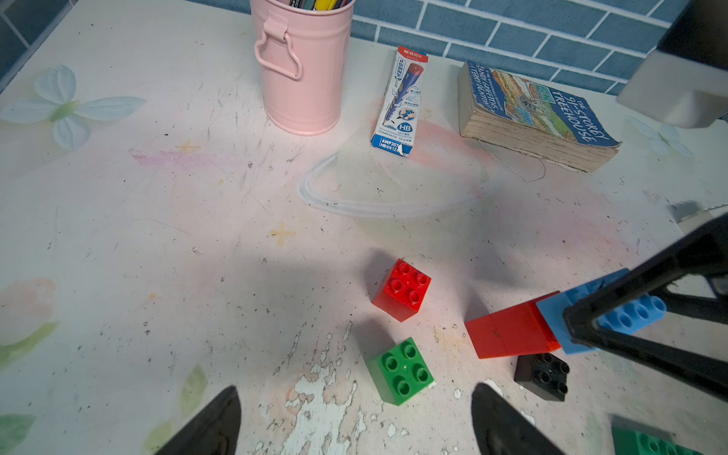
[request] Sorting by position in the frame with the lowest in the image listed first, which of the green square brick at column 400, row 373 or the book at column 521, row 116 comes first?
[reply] the green square brick
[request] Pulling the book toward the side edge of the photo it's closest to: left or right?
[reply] right
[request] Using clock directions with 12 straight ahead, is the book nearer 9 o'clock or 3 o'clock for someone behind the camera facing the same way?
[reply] 3 o'clock
